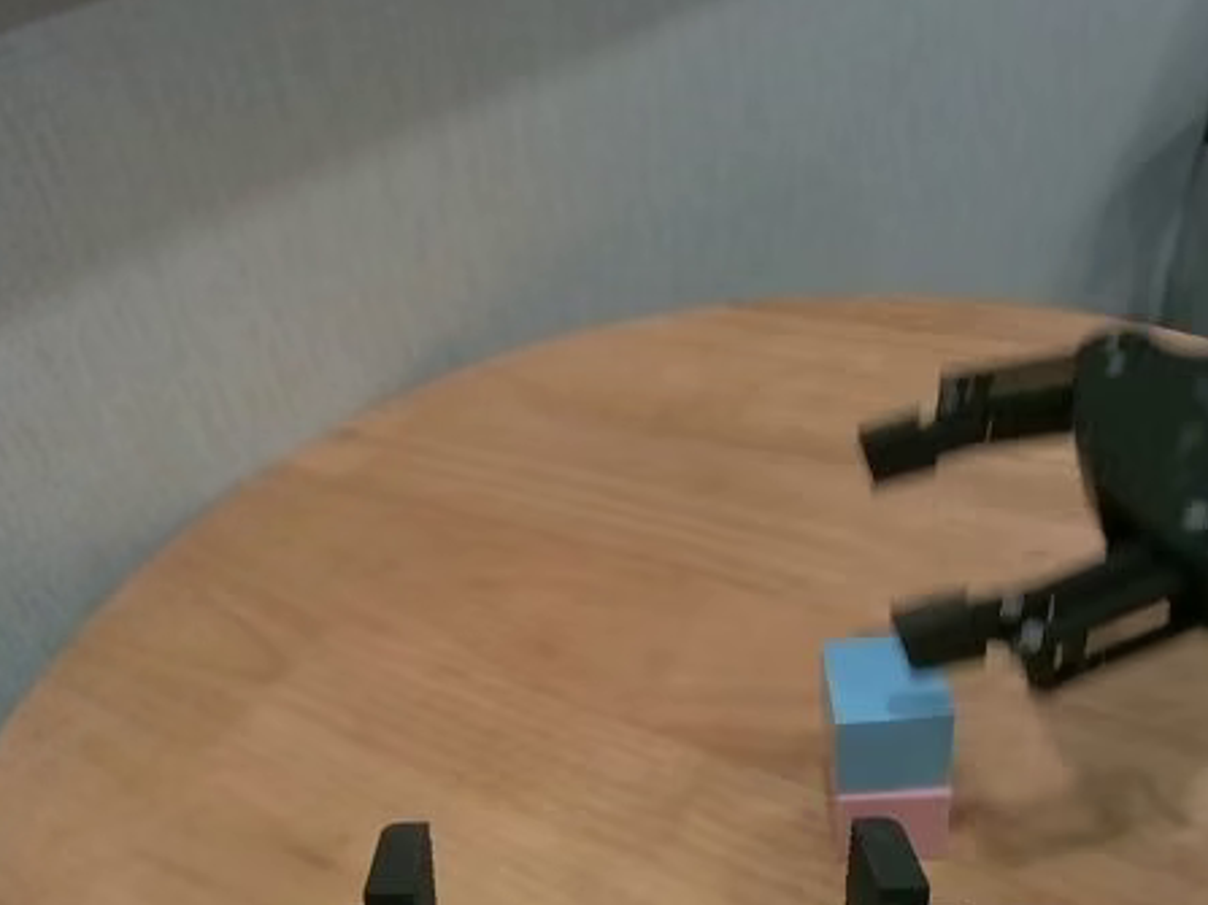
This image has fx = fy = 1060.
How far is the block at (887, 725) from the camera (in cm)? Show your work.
Real size ≈ 4.0 cm
Opposite edges: (887, 638), (887, 790)
Size in the image = 790 - 638 = 152 px
Distance = focal length · real size / size in the image = 1060 · 4.0 / 152 = 27.9 cm
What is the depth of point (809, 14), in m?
0.664
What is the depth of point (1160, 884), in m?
0.287
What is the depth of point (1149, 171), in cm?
114.4
